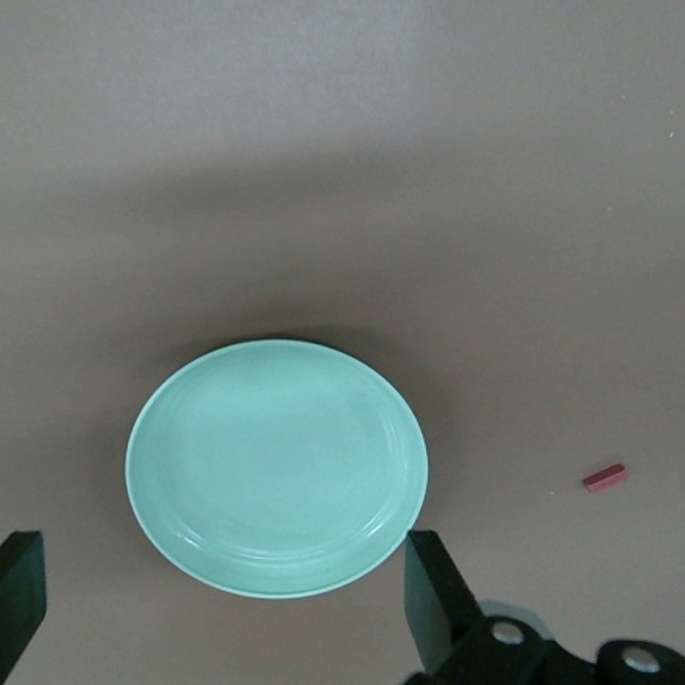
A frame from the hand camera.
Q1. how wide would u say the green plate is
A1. 19.5 centimeters.

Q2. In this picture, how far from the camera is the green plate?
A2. 41.9 centimeters.

